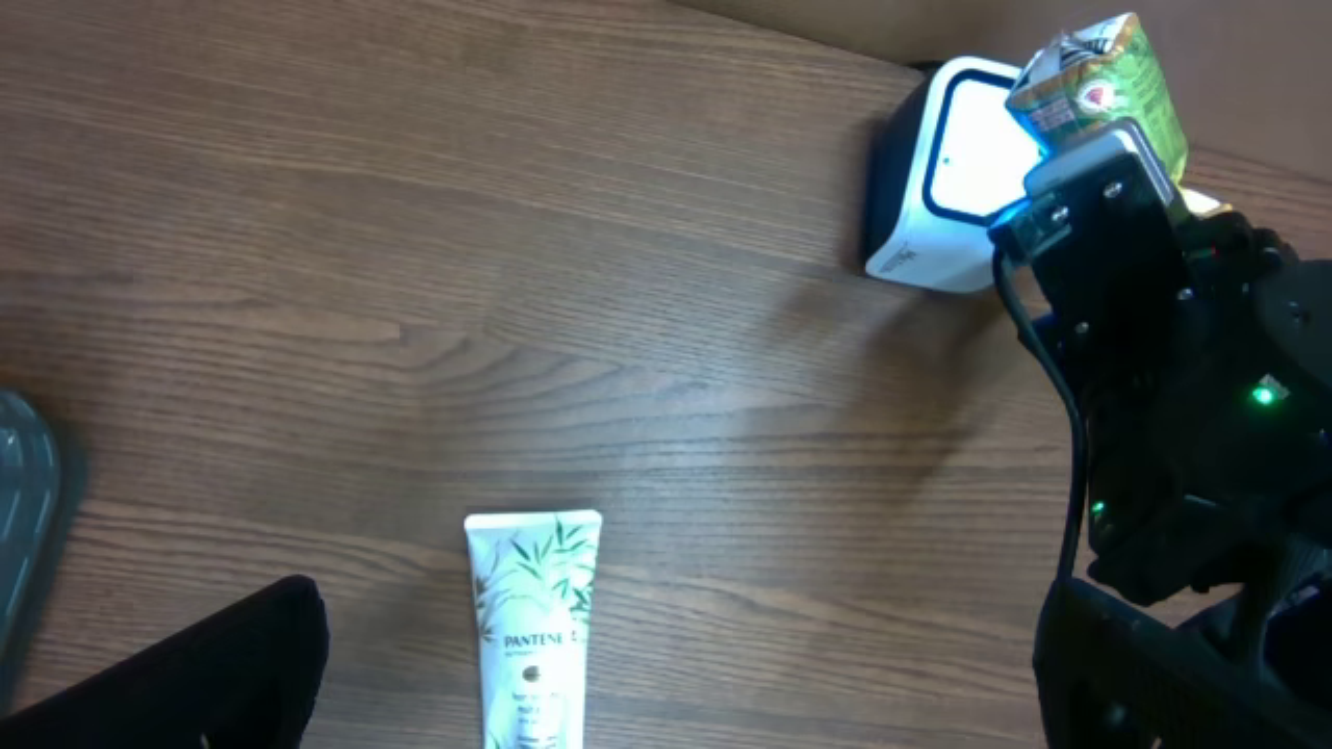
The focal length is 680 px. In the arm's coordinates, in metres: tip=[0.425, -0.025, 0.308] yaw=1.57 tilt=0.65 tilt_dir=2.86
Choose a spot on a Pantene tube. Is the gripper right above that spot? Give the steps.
Pantene tube: at (533, 548)
Spot straight below the gripper: (557, 516)
Offset right in the image ≈ -0.014 m
Offset up in the image ≈ -0.018 m
Image right, in the arm's axes = (cos(yaw), sin(yaw)) = (cos(1.57), sin(1.57)) = (0.001, 1.000)
Image up, in the arm's axes = (-sin(yaw), cos(yaw)) = (-1.000, 0.001)
Move = offset right × image right + offset up × image up = -0.014 × (0.001, 1.000) + (-0.018) × (-1.000, 0.001) = (0.018, -0.014) m
Target = tip + move = (0.425, -0.025) + (0.018, -0.014) = (0.443, -0.039) m
Distance to move = √(0.018² + (-0.014)²) = 0.023 m
Lined up (within 0.02 m)? 0.023 ≥ 0.02, so no
